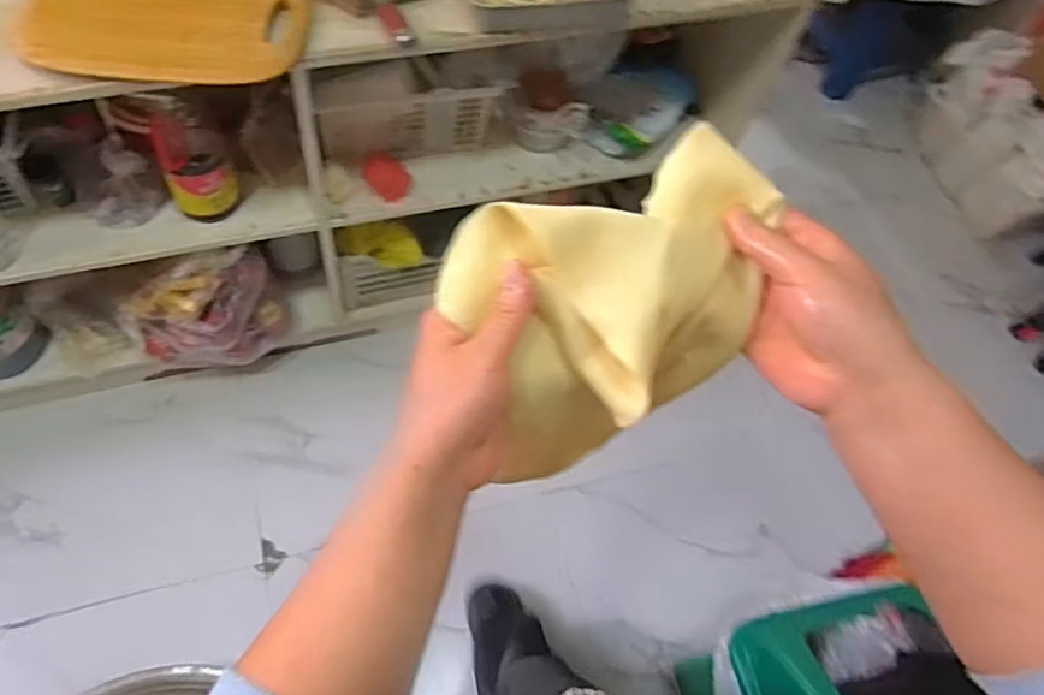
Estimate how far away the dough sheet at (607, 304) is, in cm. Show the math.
Opposite edges: (445, 320), (781, 193)
Physical size ≈ 20.6 cm
Apparent size = √((781 - 445)² + (320 - 193)²) = 359 px
Focal length ≈ 680 px
Distance from the camera = focal length × physical size / apparent size = 680 × 20.6 / 359 = 39.0 cm
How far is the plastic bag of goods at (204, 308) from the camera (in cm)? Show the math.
Opposite edges: (119, 311), (287, 311)
Physical size ≈ 30.6 cm
Apparent size = 287 - 119 = 168 px
Distance from the camera = focal length × physical size / apparent size = 680 × 30.6 / 168 = 123.9 cm
